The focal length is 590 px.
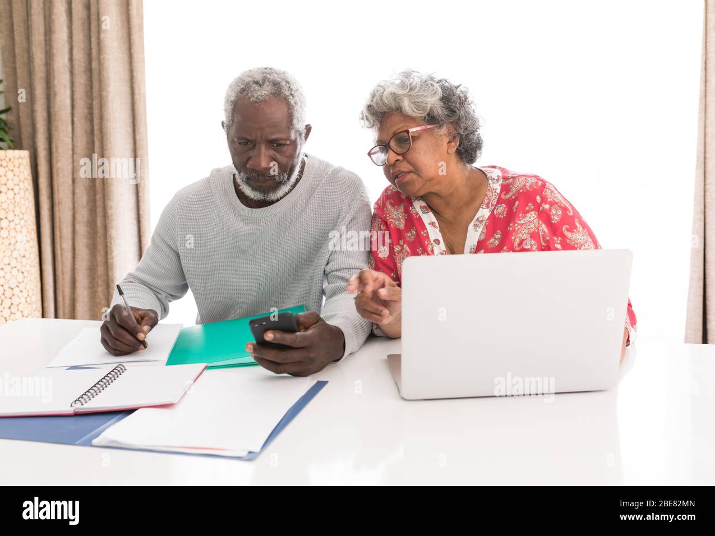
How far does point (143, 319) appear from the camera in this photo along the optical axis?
1456 millimetres

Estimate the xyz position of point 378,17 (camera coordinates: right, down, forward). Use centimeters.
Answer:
(10, -120, 282)

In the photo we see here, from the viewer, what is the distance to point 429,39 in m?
2.76

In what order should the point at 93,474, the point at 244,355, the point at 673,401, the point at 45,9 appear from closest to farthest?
1. the point at 93,474
2. the point at 673,401
3. the point at 244,355
4. the point at 45,9

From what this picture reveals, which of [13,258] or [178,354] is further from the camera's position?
[13,258]

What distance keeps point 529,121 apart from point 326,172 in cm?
133

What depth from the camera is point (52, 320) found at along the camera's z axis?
5.48 ft

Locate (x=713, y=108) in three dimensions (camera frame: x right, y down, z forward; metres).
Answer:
(1.49, -0.67, 2.46)

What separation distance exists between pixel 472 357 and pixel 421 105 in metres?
0.76

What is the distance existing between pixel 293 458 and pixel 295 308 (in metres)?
0.64

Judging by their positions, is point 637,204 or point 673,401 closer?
point 673,401

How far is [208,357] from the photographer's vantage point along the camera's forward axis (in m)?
1.29

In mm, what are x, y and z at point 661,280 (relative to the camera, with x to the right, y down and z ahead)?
(1403, 56, 2706)

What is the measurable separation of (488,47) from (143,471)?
2.46 meters

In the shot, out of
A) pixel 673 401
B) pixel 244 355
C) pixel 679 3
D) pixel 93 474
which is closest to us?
pixel 93 474

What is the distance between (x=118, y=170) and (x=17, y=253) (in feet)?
2.06

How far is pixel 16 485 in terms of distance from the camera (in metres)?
0.80

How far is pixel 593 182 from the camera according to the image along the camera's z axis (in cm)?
269

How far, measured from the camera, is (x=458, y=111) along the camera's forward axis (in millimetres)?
1582

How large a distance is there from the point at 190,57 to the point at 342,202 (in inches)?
70.3

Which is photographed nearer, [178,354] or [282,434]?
[282,434]

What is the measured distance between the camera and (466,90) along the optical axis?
163 cm

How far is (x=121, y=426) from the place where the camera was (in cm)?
94
